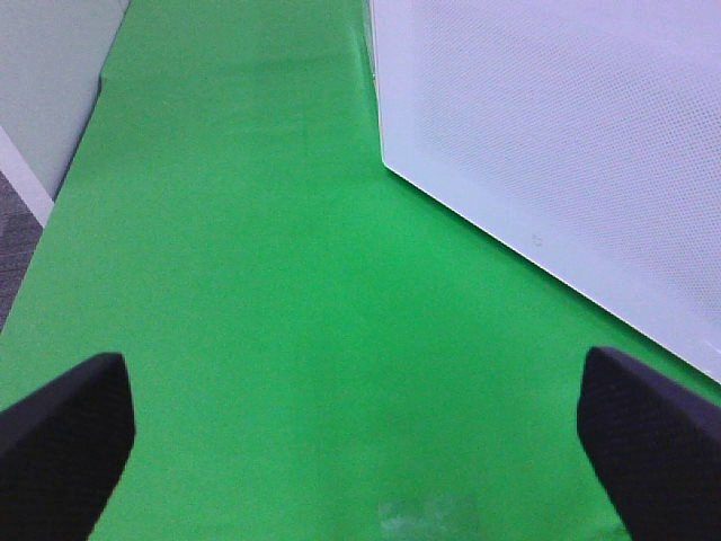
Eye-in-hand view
estimated 3D distance, the surface at (531, 513) to the surface at (225, 420) (cm) = 20.8
measured depth of the surface at (153, 184) (cm) = 58.6
the surface at (225, 420) depth from viewpoint (cm) = 39.4
